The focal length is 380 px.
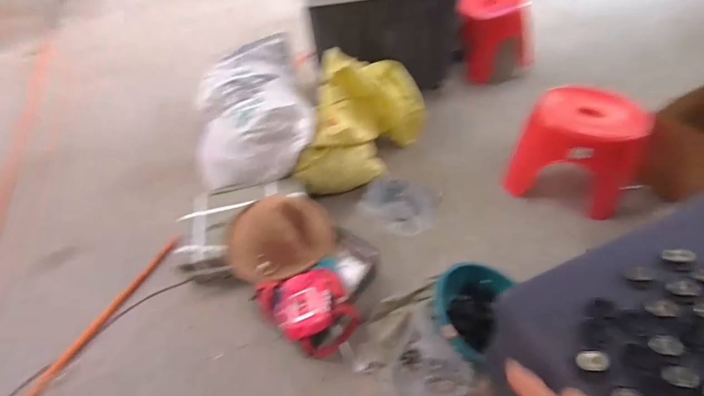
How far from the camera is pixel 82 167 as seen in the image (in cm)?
164.4

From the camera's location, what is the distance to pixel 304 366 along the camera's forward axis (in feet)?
3.147

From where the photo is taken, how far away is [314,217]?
3.344ft

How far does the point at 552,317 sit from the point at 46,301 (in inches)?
52.67

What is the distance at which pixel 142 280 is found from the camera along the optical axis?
3.620ft

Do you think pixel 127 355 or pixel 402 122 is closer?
pixel 127 355

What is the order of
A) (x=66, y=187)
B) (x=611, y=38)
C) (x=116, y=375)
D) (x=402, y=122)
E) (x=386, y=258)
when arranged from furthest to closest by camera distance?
1. (x=611, y=38)
2. (x=66, y=187)
3. (x=402, y=122)
4. (x=386, y=258)
5. (x=116, y=375)

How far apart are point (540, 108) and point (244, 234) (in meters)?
0.890

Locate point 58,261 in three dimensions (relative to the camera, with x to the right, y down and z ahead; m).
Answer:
(-0.899, 0.194, 1.163)

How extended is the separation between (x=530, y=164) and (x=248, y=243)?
837mm

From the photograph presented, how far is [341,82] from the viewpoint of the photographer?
1237 mm

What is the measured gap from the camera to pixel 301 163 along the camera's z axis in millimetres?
1160

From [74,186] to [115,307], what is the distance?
0.846 meters

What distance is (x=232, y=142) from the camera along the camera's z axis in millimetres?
1144

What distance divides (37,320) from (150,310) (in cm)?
38.1

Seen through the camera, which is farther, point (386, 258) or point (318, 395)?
point (386, 258)

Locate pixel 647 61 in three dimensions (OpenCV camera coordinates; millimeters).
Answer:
(1262, -584, 1619)

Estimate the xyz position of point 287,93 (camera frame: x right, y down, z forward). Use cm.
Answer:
(-19.7, -31.8, 115.3)

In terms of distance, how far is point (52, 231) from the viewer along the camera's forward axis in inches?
60.11

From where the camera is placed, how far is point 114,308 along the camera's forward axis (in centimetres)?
104.2

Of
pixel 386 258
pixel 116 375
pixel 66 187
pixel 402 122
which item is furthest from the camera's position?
pixel 66 187

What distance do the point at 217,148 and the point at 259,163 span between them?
156 mm

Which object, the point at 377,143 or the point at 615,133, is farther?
the point at 377,143
